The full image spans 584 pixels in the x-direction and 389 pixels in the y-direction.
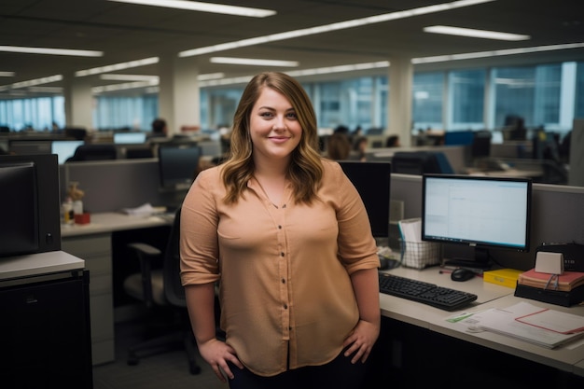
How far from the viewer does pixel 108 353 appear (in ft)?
10.5

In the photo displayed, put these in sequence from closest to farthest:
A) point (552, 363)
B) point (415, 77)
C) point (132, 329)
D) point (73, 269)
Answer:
point (552, 363) → point (73, 269) → point (132, 329) → point (415, 77)

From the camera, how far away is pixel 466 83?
13.5m

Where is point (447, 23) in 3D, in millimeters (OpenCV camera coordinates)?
(1953, -2147, 7371)

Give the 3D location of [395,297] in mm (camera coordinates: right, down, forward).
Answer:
(358, 356, 2035)

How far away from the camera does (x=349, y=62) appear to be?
1215 centimetres

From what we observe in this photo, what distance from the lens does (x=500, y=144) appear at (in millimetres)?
7668

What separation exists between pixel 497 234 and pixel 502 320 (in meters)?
0.61

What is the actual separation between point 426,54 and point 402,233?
8836 mm

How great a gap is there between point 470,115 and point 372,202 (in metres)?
11.6

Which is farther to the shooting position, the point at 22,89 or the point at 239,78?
the point at 239,78

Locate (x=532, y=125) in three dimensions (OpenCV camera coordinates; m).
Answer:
(4.96, -1.42, 12.09)

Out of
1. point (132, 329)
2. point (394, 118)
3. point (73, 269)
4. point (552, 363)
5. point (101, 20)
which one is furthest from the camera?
point (394, 118)

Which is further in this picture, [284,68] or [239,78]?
[239,78]

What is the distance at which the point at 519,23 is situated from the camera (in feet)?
24.1

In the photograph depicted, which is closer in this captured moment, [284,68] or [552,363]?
[552,363]

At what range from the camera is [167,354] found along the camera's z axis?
11.0 feet

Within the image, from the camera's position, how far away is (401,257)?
98.6 inches

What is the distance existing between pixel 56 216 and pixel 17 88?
4.55 ft

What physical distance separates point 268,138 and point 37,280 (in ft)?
3.55

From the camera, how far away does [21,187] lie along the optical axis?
2.16m

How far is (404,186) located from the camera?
2.74 meters

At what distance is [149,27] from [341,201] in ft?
21.1
